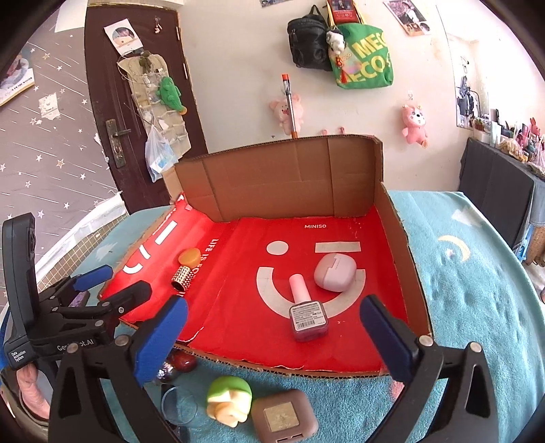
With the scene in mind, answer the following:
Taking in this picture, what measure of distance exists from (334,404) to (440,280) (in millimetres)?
193

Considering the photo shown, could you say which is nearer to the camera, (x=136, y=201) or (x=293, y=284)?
(x=293, y=284)

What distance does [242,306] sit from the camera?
0.230 m

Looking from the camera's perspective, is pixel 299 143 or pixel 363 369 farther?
pixel 299 143

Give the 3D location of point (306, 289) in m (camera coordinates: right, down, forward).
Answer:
(0.036, 0.056, 0.217)

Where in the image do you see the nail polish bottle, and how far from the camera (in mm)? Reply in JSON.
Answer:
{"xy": [306, 316], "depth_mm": 185}

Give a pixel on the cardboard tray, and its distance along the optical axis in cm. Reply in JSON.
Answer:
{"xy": [402, 259], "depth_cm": 17.4}

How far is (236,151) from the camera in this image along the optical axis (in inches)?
12.16

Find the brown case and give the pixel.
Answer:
(284, 421)

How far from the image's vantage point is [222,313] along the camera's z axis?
22.6 cm

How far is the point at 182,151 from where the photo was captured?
1159mm

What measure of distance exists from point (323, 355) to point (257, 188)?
10.63 inches

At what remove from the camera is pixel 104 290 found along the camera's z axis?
20.4 centimetres

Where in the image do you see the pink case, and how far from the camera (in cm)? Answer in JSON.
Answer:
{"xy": [336, 272], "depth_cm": 21.8}

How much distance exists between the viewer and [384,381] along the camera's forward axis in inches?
5.19

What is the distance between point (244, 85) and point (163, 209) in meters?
1.022

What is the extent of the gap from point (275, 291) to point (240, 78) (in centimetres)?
134.7

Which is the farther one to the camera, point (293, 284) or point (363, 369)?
point (293, 284)

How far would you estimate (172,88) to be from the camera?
2.837ft

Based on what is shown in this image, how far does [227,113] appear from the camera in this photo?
1.216 m

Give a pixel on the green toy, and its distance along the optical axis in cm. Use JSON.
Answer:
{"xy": [229, 397], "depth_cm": 12.2}

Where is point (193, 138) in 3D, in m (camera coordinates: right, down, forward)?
(-0.552, -0.685, 1.269)
